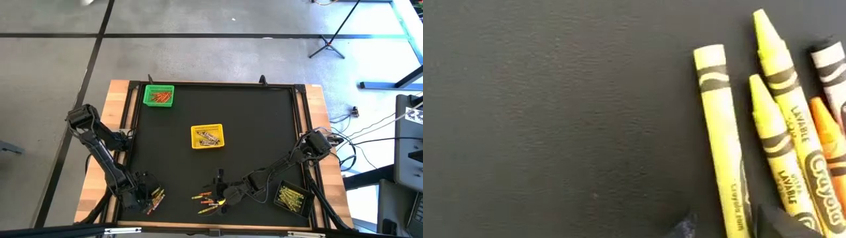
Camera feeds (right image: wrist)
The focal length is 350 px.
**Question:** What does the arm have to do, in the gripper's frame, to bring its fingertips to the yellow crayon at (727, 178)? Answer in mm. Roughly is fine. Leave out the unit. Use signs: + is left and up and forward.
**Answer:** (-2, 16, -3)

